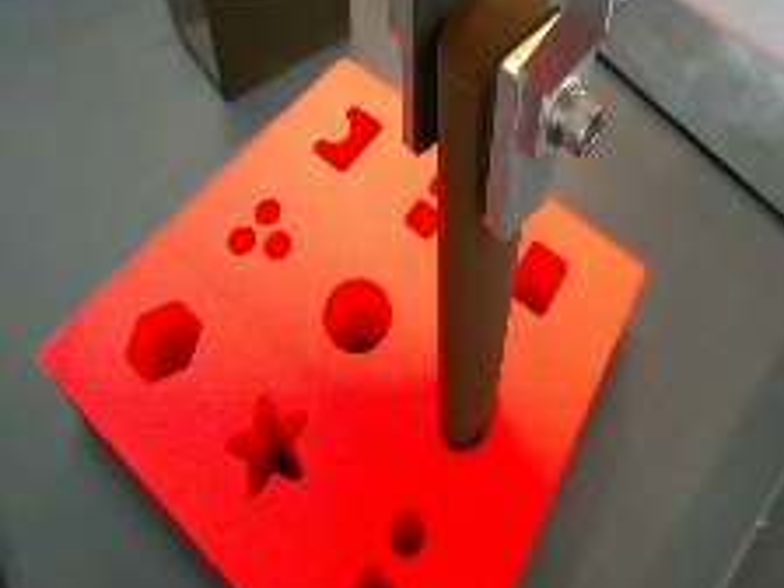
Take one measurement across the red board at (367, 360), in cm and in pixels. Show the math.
True size: about 22.5 cm
Endpoints: (205, 194), (534, 532)
Size in pixels = sqrt((534 - 205)^2 + (532 - 194)^2) = 472 px
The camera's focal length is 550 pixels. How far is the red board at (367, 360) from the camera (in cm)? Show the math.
Depth = focal length * true size / size in pixels = 550 * 22.5 / 472 = 26.2 cm
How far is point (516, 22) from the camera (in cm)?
12.8
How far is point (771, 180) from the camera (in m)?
0.416
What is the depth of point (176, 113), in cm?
41.6
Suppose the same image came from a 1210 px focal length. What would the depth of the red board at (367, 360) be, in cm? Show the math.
Depth = focal length * true size / size in pixels = 1210 * 22.5 / 472 = 57.7 cm
